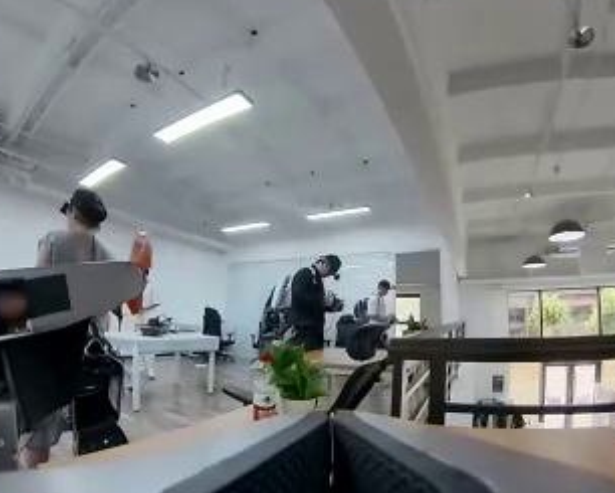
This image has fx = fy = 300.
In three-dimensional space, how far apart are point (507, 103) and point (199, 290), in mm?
Around 6596 millimetres.
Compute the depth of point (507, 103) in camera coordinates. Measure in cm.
Around 321.5 centimetres.
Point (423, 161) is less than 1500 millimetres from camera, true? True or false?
False
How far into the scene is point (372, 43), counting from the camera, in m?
Its depth is about 1.091 metres.
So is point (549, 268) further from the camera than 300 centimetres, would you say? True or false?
True
